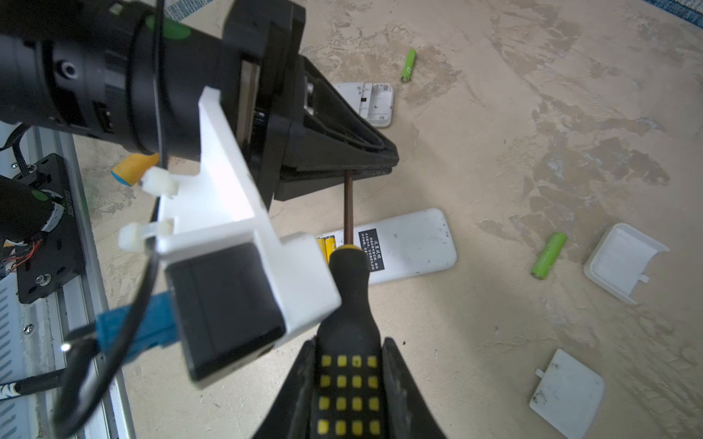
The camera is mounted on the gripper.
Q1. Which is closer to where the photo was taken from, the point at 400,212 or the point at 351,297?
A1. The point at 351,297

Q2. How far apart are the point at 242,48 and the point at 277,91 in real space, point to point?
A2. About 1.1 inches

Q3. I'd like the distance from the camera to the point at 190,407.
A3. About 8.8 inches

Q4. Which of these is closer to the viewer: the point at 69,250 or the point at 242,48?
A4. The point at 242,48

